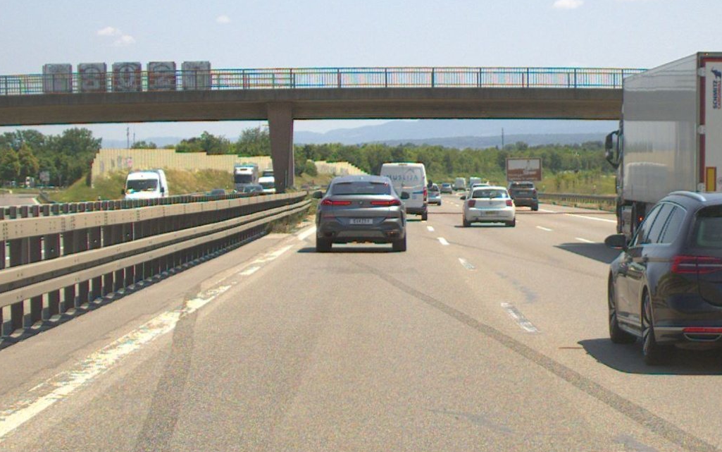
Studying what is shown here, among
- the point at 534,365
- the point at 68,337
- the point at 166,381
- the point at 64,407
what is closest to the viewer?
the point at 64,407

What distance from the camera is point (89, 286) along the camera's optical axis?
28197 millimetres

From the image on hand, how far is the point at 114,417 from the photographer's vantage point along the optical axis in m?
15.3

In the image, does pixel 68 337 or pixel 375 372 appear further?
pixel 68 337

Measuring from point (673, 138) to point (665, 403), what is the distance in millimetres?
36818

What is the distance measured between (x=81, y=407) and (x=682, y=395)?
430 cm

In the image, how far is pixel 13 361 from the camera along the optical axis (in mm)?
19464

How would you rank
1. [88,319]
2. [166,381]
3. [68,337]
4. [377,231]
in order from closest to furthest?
[166,381]
[68,337]
[88,319]
[377,231]

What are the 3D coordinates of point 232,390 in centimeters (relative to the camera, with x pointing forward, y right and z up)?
(1710, -91, -116)

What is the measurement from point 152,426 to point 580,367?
5.41m

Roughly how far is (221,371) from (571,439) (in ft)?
17.5

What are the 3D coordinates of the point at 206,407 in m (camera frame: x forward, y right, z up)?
(15.96, -1.02, -1.19)

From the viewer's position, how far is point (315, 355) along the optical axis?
20.6m

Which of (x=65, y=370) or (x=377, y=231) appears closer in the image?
(x=65, y=370)

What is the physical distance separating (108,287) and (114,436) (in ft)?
51.3

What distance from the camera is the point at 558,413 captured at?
15.5m

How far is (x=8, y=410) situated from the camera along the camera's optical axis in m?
15.6

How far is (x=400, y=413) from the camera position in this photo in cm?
1547

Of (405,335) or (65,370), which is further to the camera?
(405,335)

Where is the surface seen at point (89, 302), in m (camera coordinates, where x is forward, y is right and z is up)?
(28.18, -3.16, -0.89)

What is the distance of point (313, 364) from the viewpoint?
64.0ft

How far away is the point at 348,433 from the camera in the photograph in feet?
47.2

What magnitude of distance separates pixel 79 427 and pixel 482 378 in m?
4.59
